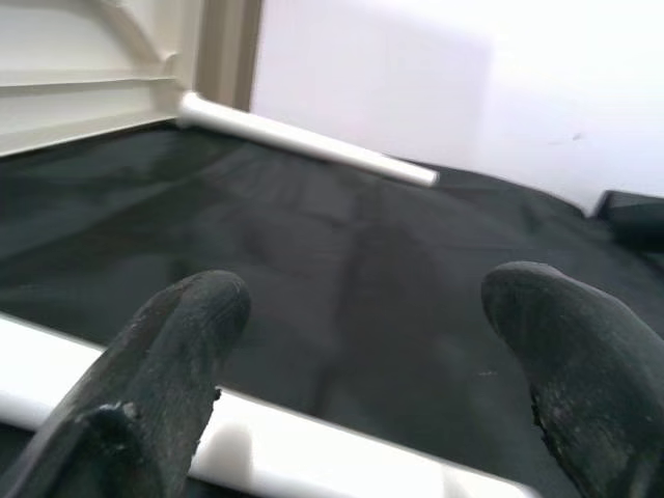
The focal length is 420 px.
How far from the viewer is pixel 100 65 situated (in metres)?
0.400

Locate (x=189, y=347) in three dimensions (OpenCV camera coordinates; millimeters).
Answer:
(-24, 18, 71)

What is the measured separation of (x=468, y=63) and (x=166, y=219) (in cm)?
51.8

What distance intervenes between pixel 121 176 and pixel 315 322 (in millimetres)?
219

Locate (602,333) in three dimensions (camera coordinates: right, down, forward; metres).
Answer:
(0.042, 0.014, 0.065)

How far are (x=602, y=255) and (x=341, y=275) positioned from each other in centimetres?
31.5

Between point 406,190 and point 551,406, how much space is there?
0.440 m

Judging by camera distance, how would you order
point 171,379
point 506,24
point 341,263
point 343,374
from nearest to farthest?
point 171,379 < point 343,374 < point 341,263 < point 506,24

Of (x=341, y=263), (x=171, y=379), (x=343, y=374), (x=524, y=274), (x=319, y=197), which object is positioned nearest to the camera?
(x=171, y=379)

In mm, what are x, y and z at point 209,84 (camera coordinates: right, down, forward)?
(-184, -236, 626)

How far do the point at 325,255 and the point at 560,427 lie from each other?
0.238m

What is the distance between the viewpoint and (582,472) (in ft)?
0.221

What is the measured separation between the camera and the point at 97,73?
1.305 feet

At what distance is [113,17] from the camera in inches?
15.73

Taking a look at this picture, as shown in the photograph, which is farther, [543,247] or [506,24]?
[506,24]

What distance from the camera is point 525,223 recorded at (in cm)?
48.2

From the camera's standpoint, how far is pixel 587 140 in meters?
0.629

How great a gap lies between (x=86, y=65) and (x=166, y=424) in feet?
1.388

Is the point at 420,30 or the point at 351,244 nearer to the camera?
the point at 351,244

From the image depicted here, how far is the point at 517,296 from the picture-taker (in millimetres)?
88

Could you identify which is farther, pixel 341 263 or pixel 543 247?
pixel 543 247

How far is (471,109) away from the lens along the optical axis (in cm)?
63.9

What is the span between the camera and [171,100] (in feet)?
1.773
